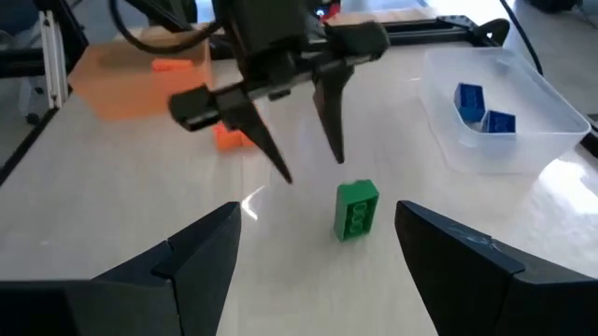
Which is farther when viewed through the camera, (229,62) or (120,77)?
(229,62)

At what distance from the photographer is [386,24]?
1.954 feet

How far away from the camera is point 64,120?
0.451 meters

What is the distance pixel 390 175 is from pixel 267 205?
14.4 centimetres

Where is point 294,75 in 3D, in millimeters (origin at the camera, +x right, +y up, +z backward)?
(-2, 69, -234)

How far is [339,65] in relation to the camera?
24.2 cm

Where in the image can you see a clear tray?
(523, 103)

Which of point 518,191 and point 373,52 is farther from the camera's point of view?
point 518,191

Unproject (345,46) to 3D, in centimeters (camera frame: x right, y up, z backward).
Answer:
(3.8, 9.3, -23.8)

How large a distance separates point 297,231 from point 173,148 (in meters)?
0.207

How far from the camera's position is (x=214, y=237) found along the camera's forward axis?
0.078 meters

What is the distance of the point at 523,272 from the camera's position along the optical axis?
0.199ft

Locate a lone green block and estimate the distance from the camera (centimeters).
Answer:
(356, 210), 26.5 centimeters

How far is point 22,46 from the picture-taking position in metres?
1.666

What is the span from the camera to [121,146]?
1.335ft

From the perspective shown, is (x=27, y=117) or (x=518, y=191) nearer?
(x=518, y=191)

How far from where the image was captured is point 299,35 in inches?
7.68

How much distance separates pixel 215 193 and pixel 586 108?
216.4 centimetres

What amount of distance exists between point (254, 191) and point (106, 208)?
165 millimetres
